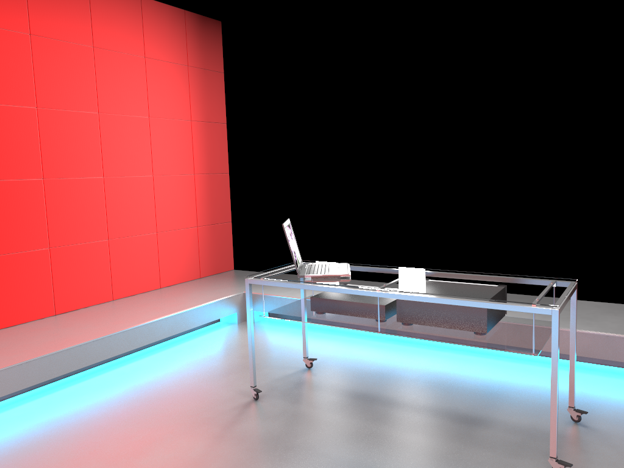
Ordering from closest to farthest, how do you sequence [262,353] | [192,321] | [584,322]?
1. [584,322]
2. [262,353]
3. [192,321]

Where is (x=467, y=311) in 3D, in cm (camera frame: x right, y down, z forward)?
(69, 35, 242)

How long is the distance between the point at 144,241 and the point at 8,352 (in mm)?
1652

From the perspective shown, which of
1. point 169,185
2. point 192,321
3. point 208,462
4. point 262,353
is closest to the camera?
point 208,462

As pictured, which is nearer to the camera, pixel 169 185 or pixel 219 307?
pixel 219 307

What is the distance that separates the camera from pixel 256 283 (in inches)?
113

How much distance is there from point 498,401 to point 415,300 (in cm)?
91

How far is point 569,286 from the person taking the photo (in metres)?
2.39

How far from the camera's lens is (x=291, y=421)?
2695 mm

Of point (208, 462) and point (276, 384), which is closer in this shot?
point (208, 462)

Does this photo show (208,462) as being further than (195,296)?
No

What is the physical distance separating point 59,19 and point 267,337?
2.79 meters

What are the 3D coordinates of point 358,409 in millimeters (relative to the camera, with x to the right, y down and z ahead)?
(242, 909, 2805)

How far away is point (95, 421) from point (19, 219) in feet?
5.57

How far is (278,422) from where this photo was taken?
269cm

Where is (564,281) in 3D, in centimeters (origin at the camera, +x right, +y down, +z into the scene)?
(117, 22, 249)

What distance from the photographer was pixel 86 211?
164 inches

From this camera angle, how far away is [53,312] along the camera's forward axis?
3962 mm

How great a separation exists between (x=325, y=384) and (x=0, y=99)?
282 cm

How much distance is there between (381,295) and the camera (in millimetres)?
2470

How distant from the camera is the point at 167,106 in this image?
15.8ft

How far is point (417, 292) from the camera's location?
2.37m

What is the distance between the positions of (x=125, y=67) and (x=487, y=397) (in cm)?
366
